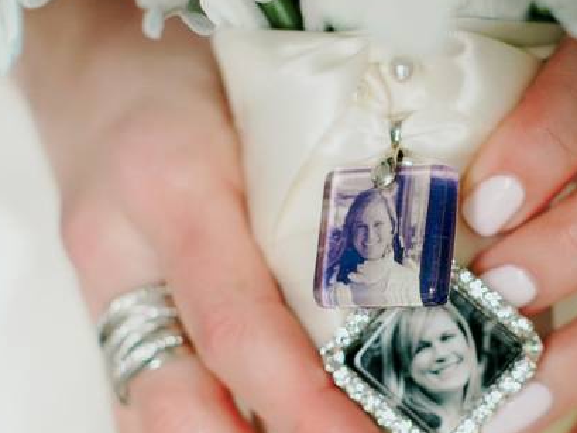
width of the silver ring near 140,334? 0.8 inches
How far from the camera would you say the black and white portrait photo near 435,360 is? 11.1 inches
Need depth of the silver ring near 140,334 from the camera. 13.0 inches
